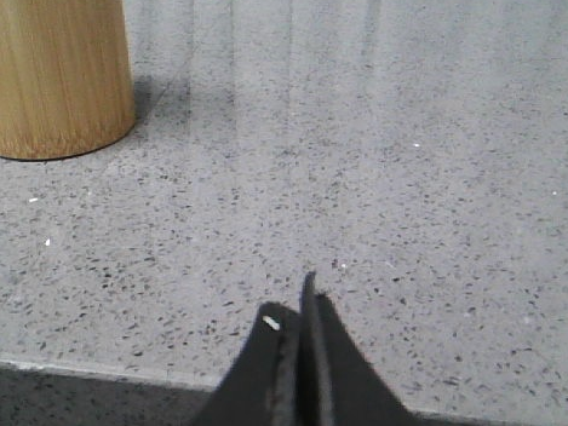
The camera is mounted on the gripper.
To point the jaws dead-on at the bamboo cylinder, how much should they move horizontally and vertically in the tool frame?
left 11.2 centimetres, up 4.4 centimetres

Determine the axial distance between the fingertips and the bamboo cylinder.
16.2 centimetres

